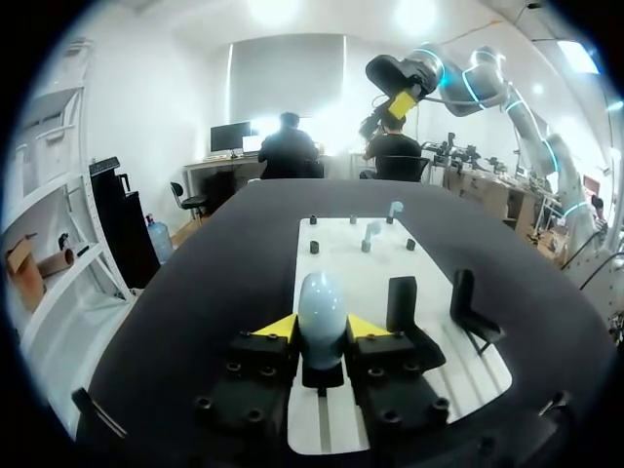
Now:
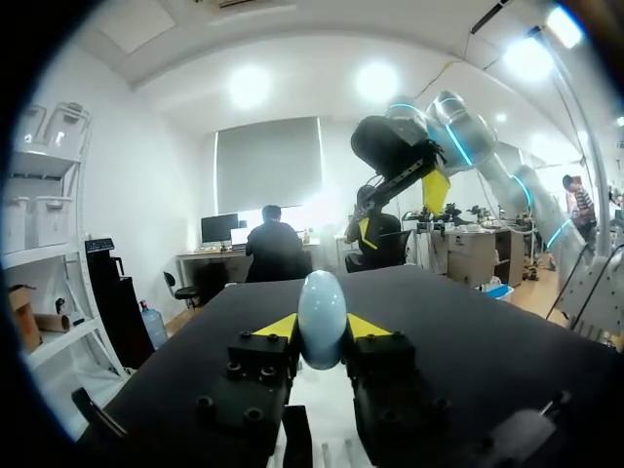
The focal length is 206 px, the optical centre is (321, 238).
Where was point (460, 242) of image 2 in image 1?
[475, 185]
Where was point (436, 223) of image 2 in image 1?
[454, 160]
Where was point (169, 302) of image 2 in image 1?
[175, 214]
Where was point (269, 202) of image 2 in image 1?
[287, 109]
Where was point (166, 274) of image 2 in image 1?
[173, 184]
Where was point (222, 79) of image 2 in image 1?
out of view
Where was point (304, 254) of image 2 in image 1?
[318, 164]
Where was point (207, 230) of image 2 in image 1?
[216, 139]
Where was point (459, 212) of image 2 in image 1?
[478, 157]
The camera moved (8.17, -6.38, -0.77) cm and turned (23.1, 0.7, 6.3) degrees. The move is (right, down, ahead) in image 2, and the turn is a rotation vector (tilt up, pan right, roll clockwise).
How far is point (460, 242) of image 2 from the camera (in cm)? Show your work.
In image 1: (475, 185)
Lens distortion: too large to triangulate
Depth by eye ≈ 152.4 cm
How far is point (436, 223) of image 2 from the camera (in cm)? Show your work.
In image 1: (454, 160)
Lens distortion: too large to triangulate
Depth by eye ≈ 189.9 cm
